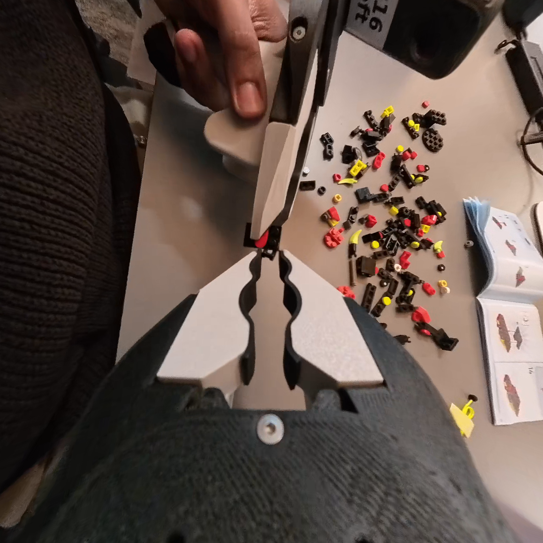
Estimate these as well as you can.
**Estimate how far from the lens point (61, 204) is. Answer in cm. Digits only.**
11.7

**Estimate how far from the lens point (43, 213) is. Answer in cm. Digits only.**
11.0

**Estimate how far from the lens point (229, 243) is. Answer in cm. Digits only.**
19.3

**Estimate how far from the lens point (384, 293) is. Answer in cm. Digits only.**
23.0

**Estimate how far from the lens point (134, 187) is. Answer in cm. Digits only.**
18.7

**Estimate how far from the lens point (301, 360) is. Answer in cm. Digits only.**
6.9

